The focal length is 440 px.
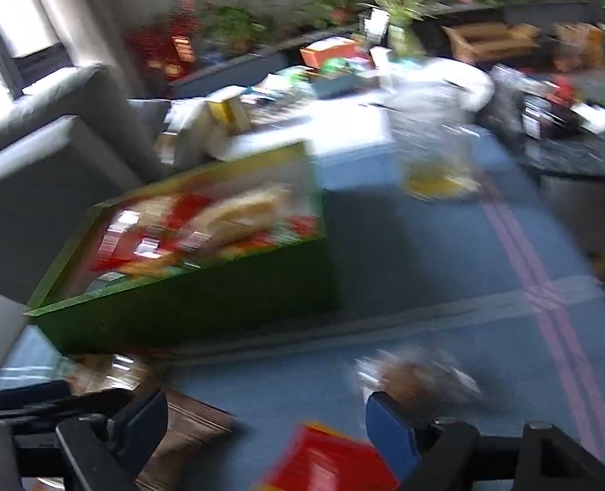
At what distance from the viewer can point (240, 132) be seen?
108.6 centimetres

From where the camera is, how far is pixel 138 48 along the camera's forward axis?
7.410 feet

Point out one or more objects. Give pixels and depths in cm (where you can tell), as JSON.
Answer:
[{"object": "brown packet", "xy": [186, 437], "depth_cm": 24.7}, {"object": "red-and-yellow packet", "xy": [321, 472], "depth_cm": 18.8}, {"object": "glass mug", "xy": [432, 150]}]

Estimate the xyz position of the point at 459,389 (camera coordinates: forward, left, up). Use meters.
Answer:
(0.230, -0.092, -0.081)

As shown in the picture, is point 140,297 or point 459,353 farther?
point 140,297

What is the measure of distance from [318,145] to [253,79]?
168.1cm

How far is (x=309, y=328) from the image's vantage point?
1.049ft

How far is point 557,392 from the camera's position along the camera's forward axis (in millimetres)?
213

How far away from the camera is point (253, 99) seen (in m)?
1.173

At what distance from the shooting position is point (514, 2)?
2027 mm

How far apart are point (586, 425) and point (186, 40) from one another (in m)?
2.560

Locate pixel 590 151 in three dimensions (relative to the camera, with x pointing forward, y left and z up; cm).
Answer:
(74.4, -59.4, 20.9)

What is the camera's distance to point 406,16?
1.171m

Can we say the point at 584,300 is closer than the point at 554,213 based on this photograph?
Yes

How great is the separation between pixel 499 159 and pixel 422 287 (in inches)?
8.57

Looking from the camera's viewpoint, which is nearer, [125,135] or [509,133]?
[125,135]

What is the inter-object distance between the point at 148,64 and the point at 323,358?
8.176ft

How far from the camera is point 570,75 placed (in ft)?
6.430
